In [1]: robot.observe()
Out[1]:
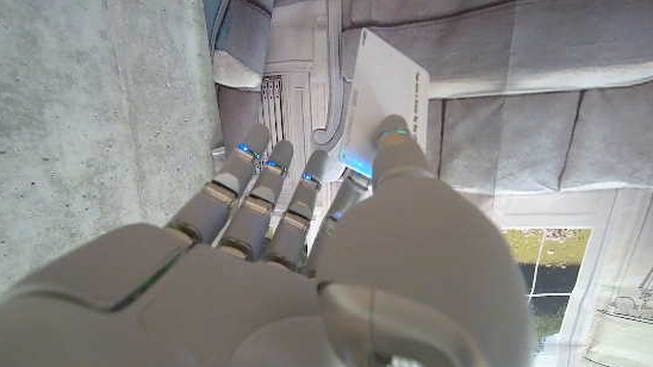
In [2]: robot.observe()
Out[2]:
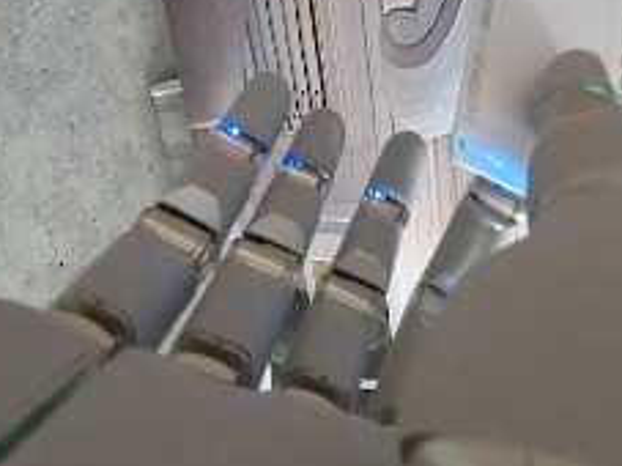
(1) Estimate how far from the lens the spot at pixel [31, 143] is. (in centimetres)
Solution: 51.6 cm.
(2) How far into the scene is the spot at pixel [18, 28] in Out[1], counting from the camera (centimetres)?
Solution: 28.0 cm.
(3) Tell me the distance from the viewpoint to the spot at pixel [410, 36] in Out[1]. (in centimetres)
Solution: 49.3 cm.
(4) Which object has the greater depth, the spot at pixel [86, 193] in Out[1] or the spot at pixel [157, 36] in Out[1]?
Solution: The spot at pixel [157, 36] in Out[1].
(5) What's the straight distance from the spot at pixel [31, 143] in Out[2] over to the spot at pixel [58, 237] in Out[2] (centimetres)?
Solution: 7.3 cm.
